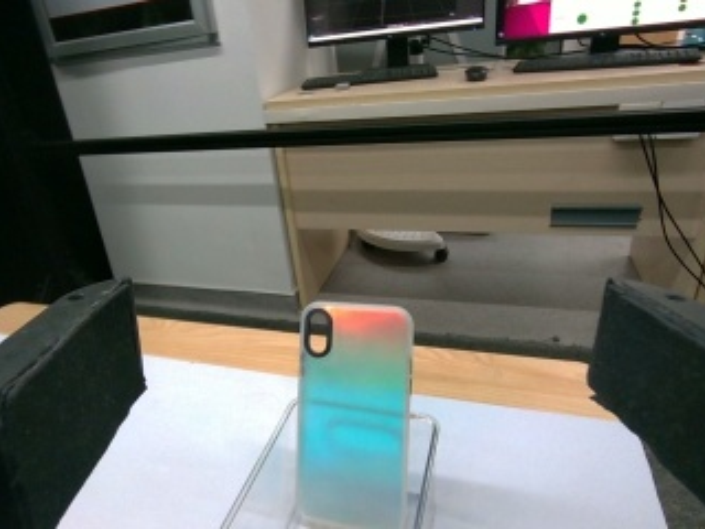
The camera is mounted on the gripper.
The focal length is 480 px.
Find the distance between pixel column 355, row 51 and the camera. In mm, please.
2027

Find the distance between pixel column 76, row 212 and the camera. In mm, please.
1482

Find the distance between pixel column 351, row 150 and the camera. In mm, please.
1438

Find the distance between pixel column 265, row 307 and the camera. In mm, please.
1786

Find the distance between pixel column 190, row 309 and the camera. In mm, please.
1846

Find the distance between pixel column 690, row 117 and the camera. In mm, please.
889

